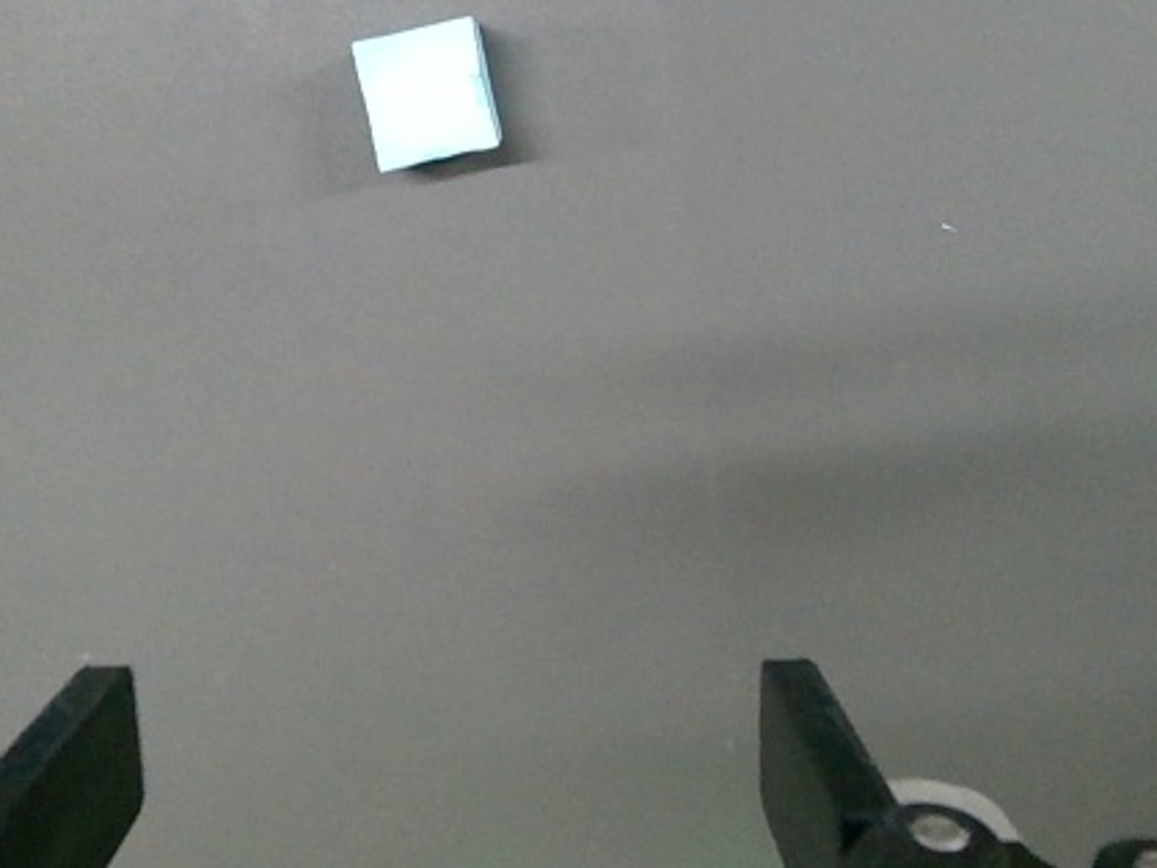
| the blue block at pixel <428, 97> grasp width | 6.2 cm. |
